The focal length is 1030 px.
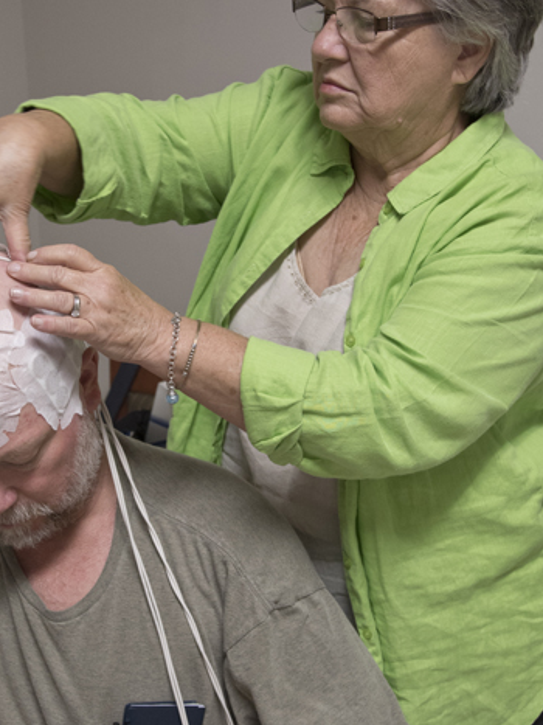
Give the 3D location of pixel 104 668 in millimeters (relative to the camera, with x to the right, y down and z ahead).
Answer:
(-198, 363, 1203)

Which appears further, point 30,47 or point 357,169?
point 30,47

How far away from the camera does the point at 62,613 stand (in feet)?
3.95

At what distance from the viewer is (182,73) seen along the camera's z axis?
235cm

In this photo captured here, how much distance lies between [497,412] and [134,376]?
100 centimetres

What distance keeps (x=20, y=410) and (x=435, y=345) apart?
444 mm

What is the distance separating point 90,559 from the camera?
123cm

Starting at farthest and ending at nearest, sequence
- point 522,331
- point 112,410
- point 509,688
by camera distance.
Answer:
point 112,410
point 509,688
point 522,331

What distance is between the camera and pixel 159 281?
8.34 feet

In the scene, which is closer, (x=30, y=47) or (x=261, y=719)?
(x=261, y=719)

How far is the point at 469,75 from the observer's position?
1.29m

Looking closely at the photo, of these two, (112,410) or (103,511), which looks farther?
(112,410)

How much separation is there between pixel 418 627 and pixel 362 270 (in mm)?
456

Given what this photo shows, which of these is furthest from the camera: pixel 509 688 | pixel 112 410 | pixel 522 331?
pixel 112 410

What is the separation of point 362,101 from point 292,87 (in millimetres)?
275

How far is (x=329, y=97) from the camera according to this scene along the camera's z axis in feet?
4.24

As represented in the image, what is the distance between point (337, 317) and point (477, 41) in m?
0.36

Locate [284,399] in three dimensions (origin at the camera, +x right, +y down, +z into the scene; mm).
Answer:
(14, 40, 1091)

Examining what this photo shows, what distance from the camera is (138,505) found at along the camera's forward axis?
3.98 feet

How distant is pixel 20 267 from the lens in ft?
3.45

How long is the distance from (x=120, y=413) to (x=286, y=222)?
79 cm

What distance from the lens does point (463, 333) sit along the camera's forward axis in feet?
3.71

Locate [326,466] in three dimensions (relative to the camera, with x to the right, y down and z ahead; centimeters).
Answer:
(6, 12, 115)
